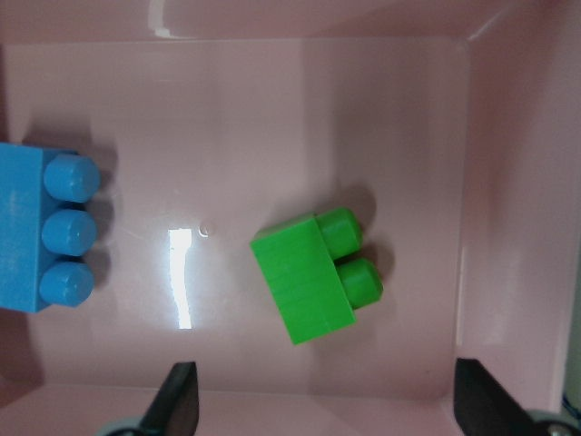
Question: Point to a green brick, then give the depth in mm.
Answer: <312, 278>, 229 millimeters

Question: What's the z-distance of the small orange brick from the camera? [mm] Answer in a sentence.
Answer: I don't see any small orange brick in this image.

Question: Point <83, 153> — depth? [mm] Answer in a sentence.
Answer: Its depth is about 261 millimeters.

